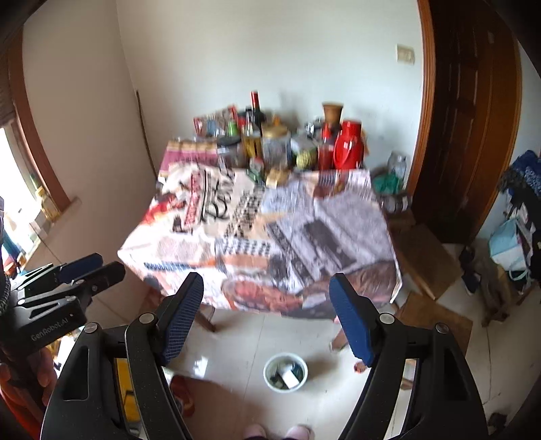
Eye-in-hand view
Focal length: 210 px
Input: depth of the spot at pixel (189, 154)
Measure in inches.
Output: 30.5 in
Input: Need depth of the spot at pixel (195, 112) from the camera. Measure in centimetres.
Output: 91.8 cm
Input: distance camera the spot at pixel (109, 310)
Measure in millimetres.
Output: 797 mm
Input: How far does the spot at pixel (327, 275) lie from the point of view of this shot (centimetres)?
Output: 40.1 cm
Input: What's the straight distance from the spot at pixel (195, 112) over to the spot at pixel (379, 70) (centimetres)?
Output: 90.7 cm
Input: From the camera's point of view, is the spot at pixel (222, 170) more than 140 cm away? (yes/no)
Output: no
